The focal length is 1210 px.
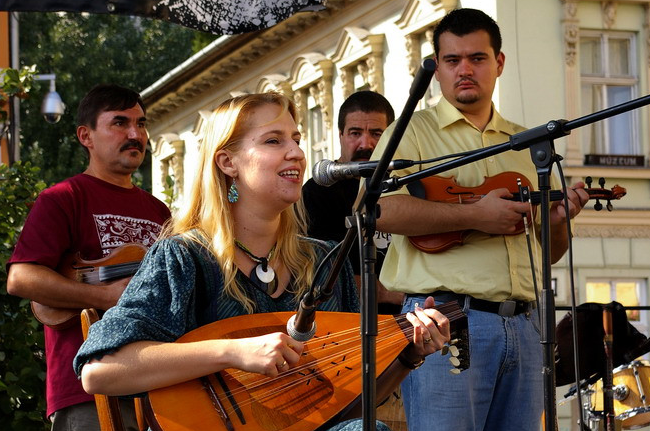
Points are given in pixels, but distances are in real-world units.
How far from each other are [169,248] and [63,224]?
4.08 feet

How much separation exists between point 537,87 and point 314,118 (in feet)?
23.1

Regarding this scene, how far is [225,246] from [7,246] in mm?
3709

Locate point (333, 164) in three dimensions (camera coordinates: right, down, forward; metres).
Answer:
(0.02, -0.13, 3.18)

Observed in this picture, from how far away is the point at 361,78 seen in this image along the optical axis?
21624mm

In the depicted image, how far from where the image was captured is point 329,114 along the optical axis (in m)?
22.8

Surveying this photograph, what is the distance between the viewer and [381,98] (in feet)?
19.6

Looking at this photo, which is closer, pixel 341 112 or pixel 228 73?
pixel 341 112

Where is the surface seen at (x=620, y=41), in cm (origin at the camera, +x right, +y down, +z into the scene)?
(450, -265, 1852)

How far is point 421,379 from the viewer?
4.06 metres

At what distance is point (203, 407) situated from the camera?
325cm

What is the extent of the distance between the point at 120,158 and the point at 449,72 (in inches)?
55.0

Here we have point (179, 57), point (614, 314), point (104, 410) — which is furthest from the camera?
point (179, 57)

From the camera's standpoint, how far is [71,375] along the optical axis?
4.50 metres

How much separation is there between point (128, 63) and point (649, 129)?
945 inches

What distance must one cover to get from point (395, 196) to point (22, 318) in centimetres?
313

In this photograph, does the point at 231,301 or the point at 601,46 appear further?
the point at 601,46

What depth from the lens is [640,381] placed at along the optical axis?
9.82 m

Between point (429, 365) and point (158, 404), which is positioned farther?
point (429, 365)

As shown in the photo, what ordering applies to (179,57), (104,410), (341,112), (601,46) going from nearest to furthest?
(104,410), (341,112), (601,46), (179,57)

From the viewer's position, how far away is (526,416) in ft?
13.5

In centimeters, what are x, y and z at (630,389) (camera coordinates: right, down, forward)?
(247, 141, 981)

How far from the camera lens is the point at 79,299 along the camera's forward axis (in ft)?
14.7
